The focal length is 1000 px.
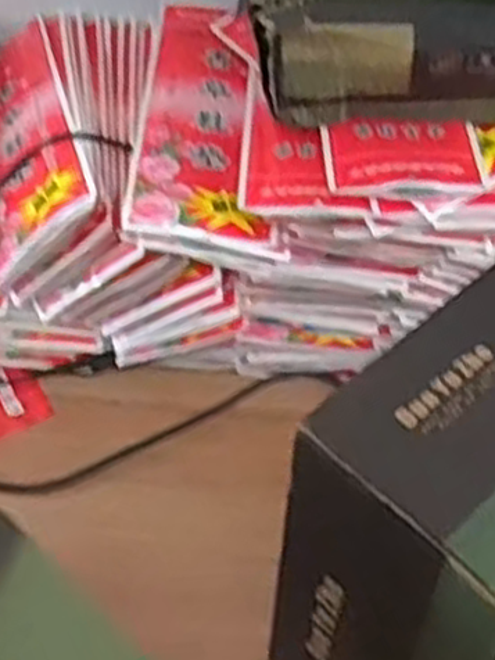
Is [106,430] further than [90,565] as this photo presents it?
Yes

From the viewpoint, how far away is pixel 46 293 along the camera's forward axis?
0.82 meters

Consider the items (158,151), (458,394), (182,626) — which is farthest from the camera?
(158,151)

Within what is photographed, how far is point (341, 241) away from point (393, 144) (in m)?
0.09

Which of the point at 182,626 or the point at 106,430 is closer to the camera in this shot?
the point at 182,626

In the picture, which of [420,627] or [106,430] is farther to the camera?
[106,430]

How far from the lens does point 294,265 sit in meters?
0.79

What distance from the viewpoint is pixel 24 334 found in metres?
0.86

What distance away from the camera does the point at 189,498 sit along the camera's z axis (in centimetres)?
79.5

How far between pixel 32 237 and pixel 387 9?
0.33m

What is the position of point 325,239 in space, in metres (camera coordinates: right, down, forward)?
(0.060, -0.070, 0.764)

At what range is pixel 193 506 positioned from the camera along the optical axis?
0.79 meters

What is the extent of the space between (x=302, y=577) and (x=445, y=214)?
301 mm

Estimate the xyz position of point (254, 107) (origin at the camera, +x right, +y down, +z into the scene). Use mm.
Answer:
(6, -181, 806)

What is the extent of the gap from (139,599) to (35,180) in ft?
1.10

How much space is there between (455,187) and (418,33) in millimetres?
113

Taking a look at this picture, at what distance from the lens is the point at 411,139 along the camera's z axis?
2.491 feet

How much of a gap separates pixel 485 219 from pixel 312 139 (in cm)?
14.8

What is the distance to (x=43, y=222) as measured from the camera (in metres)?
0.80

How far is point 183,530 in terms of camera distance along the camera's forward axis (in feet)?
2.55

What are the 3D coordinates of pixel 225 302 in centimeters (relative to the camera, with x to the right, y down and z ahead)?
(-1.8, -2.2, 81.8)

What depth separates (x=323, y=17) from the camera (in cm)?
68.9

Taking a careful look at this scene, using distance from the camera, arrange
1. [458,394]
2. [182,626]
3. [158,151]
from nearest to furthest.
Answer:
[458,394], [182,626], [158,151]
